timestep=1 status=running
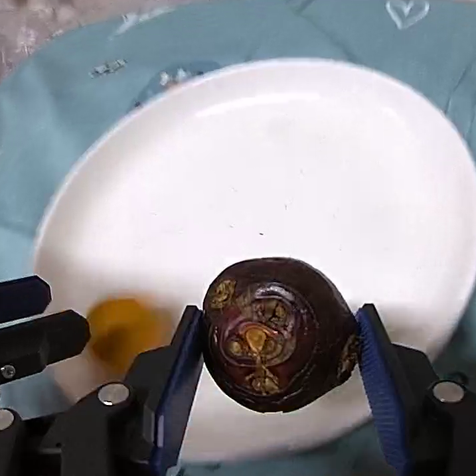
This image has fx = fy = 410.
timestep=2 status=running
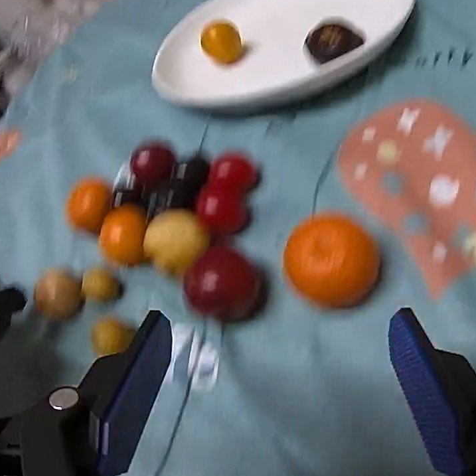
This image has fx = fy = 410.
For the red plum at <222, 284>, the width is four centimetres.
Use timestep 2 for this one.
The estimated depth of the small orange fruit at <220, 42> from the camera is thirty-five centimetres.
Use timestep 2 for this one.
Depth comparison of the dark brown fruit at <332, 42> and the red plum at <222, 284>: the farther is the dark brown fruit.
